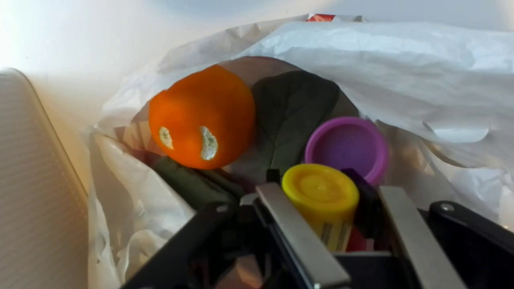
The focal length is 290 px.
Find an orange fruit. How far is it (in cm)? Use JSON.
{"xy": [202, 110], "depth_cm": 19.0}
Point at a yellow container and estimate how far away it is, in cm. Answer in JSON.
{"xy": [320, 190], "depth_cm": 13.8}
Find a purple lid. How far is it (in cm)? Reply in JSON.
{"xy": [332, 153], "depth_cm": 19.4}
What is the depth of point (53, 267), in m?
0.227
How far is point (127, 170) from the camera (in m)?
0.234
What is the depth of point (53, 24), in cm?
25.0
